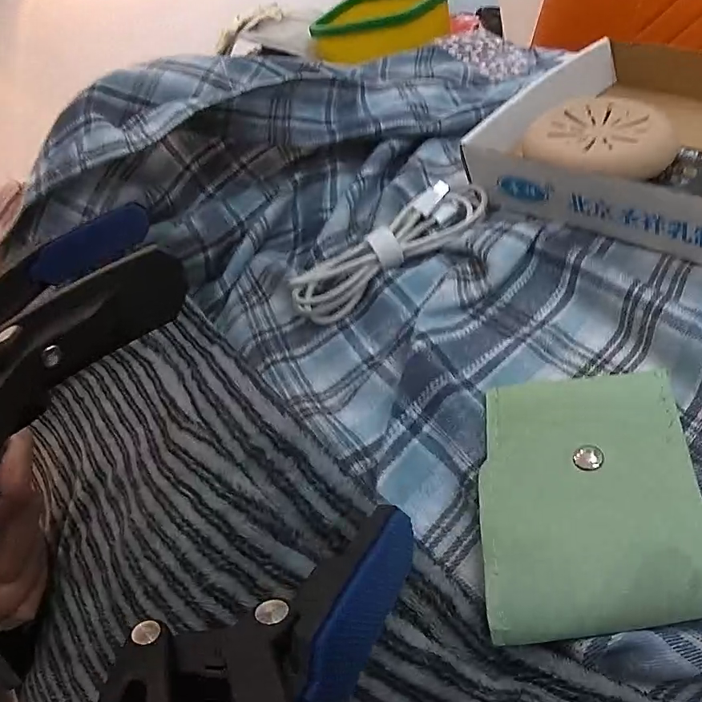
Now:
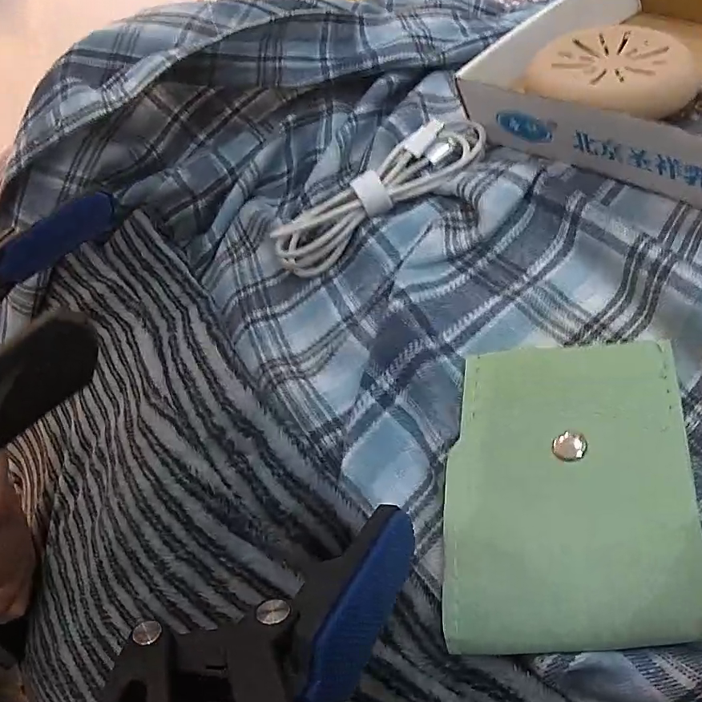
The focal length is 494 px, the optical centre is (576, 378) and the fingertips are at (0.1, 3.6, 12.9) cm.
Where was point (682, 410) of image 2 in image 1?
[681, 426]
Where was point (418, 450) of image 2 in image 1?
[447, 472]
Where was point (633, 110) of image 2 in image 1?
[620, 174]
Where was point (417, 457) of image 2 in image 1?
[446, 478]
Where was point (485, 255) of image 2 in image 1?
[494, 303]
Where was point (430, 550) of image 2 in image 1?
[463, 561]
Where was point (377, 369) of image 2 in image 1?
[406, 401]
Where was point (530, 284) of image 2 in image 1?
[538, 327]
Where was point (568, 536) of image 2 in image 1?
[593, 534]
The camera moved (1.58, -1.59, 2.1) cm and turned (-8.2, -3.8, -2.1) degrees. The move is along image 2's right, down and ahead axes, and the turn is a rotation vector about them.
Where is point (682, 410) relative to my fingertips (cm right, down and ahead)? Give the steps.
Match in image 1: (681, 426)
Lens distortion: small
With the camera's turn undone = (681, 426) rotated by (8.2, 3.8, 2.1) degrees = (715, 360)
Disparity in y = 360 - 410 = -50 px
Pixels from centre = 360 - 378 = -18 px
Depth = (focal length × move down - pixels from centre × move ahead) / disparity = (494 × (-1.59) - (-18) × 2.1) / (-50) = (-785.46 - (-37.8)) / (-50) = -747.66 / (-50) = 15.0 cm
Right of the camera = (x - centre x) × depth / focal length = (682 - 576) × 15.0 / 494 = 3.2 cm
Down from the camera = (y - centre y) × depth / focal length = (410 - 378) × 15.0 / 494 = 1.0 cm
Offset = (right, down, depth) - fingertips = (3.2, 1.0, 15.0) - (0.1, 3.6, 12.9) = (3.1, -2.6, 2.1) cm
Between the fingers? no
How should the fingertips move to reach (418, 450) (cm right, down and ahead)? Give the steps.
Match in image 1: (447, 472)
Lens distortion: small
With the camera's turn undone = (447, 472) rotated by (8.2, 3.8, 2.1) degrees = (481, 395)
Disparity in x = 481 - 418 = 63 px
Pixels from centre = 481 - 576 = -95 px
Depth = (focal length × move right - pixels from centre × move ahead) / disparity = (494 × 1.58 - (-95) × 2.1) / 63 = (780.52 - (-199.5)) / 63 = 980.02 / 63 = 15.6 cm
Right of the camera ≈ -5.2 cm
Down from the camera ≈ 2.4 cm
Offset = (right, down, depth) - fingertips = (-5.2, 2.4, 15.6) - (0.1, 3.6, 12.9) = (-5.3, -1.2, 2.7) cm
Between the fingers? no
